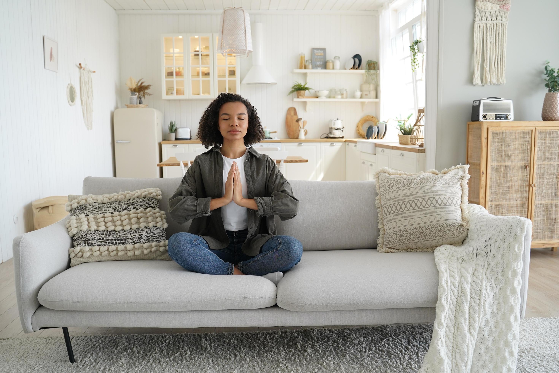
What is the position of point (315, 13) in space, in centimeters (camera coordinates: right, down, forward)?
(52, -254, 652)

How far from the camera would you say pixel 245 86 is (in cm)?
659

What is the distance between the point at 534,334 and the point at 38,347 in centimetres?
225

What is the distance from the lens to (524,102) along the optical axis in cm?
368

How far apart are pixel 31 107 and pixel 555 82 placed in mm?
4350

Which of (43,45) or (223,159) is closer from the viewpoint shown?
(223,159)

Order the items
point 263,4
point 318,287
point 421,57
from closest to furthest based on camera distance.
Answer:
point 318,287
point 421,57
point 263,4

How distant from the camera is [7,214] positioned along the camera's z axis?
138 inches

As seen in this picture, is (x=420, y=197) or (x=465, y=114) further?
(x=465, y=114)

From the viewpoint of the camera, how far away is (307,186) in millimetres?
2318

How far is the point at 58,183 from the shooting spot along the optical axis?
4359 millimetres

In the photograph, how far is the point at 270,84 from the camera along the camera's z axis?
21.7ft

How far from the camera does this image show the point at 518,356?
1867 mm

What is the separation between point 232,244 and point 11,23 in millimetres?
2899

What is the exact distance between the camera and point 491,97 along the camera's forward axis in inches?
143

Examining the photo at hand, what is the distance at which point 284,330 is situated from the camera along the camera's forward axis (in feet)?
6.97

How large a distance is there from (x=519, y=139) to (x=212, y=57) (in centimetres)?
421

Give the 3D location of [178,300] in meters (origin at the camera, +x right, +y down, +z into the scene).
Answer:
(-0.38, 0.43, 1.67)

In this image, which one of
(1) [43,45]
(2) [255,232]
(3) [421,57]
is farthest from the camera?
(3) [421,57]

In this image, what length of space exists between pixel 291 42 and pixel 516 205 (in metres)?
4.22

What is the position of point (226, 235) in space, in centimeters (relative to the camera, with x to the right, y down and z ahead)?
(-25, 23, 205)

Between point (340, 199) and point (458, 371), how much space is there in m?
0.98
